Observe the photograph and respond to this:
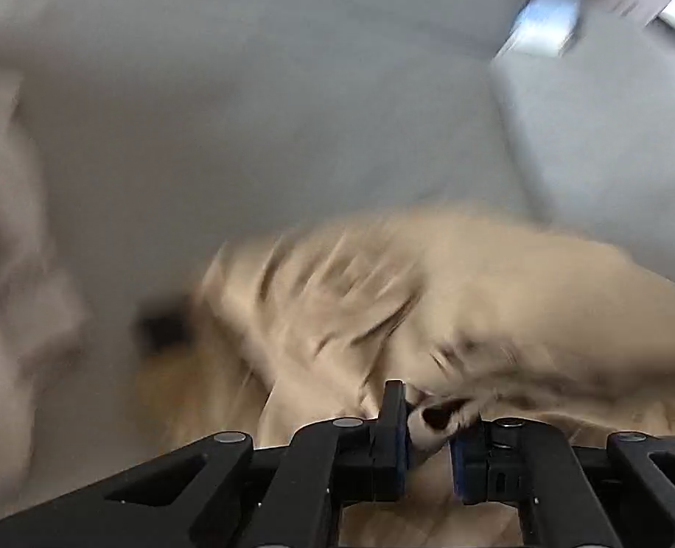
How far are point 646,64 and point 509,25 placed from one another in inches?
7.33

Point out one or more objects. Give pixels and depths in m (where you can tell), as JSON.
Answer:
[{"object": "tan garment", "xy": [467, 297]}, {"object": "light grey sofa", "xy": [253, 61], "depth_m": 0.431}]

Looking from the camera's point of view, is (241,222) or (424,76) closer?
(241,222)

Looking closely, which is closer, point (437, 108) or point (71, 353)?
point (71, 353)

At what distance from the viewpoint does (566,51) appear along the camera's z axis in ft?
1.891

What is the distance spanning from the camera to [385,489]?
9.7 cm

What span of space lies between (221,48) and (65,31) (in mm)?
135

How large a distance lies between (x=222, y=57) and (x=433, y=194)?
20.6cm

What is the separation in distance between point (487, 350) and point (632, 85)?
0.566m

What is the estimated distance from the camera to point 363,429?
0.104 m

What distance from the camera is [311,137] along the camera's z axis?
1.319 ft

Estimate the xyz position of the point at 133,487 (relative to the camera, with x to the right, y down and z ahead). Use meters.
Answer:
(-0.034, 0.034, 0.081)

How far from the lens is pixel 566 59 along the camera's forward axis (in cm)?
56.9

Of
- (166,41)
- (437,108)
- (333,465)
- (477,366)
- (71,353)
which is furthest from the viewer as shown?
(437,108)

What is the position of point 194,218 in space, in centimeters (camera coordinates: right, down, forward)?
(-8.5, -3.2, 31.8)

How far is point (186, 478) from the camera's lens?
87 mm

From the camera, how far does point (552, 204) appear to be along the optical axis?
0.477 metres

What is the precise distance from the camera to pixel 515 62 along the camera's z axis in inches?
23.13
